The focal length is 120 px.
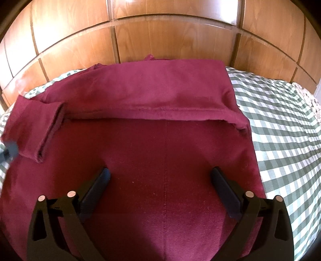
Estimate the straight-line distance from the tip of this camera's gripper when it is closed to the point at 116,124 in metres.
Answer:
0.068

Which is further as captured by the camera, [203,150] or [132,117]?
[132,117]

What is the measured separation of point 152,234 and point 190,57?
418 millimetres

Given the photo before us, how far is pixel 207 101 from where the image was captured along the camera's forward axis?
13.6 centimetres

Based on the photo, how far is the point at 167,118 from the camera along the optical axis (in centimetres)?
13.2

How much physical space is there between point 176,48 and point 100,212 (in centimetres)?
40.8

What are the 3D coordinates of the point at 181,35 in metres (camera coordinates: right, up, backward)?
(0.062, 0.285, -0.276)

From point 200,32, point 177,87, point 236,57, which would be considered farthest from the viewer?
point 236,57

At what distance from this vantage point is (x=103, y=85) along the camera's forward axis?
0.520 ft

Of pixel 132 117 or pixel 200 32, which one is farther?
pixel 200 32

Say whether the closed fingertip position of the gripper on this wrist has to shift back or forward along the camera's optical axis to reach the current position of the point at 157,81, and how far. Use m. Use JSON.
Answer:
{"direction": "forward", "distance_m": 0.026}

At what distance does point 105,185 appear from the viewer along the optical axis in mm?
88

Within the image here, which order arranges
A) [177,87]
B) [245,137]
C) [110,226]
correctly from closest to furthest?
[110,226], [245,137], [177,87]

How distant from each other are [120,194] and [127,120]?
3.21 inches

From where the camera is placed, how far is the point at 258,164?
110 millimetres

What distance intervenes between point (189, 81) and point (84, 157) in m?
0.157

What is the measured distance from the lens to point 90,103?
14.3 cm

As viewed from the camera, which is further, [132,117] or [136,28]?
[136,28]

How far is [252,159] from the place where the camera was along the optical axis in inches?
3.92

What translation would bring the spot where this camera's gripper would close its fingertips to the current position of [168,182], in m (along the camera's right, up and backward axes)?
(0.006, -0.002, 0.037)

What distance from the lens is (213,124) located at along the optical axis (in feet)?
0.430

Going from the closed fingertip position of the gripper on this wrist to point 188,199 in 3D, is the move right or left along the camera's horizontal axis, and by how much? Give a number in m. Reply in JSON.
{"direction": "right", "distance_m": 0.021}

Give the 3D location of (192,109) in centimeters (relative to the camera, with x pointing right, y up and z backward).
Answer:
(3.5, 2.6, -12.7)

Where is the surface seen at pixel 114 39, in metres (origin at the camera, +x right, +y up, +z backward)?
(-0.140, 0.291, -0.284)

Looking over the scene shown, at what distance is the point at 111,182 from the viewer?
9.3 centimetres

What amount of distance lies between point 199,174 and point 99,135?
10.8cm

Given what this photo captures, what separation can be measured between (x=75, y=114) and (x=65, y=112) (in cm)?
2.7
